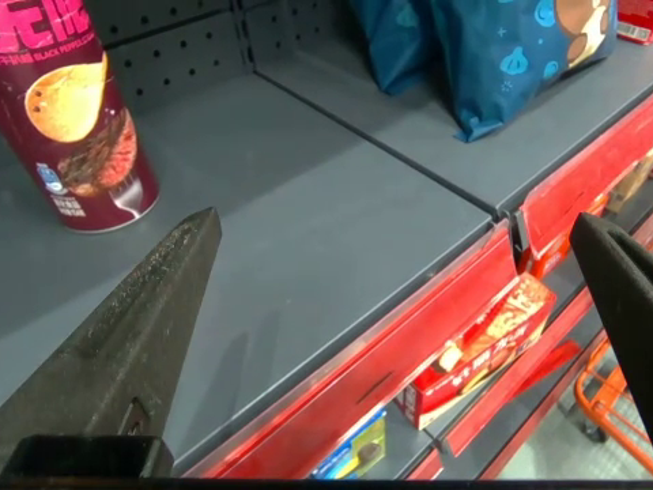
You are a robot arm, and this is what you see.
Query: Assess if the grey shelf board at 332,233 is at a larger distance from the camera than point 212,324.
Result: yep
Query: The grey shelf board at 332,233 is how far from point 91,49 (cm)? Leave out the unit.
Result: 15.1
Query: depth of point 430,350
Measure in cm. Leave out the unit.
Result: 24.6
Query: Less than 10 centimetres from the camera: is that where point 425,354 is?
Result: nope
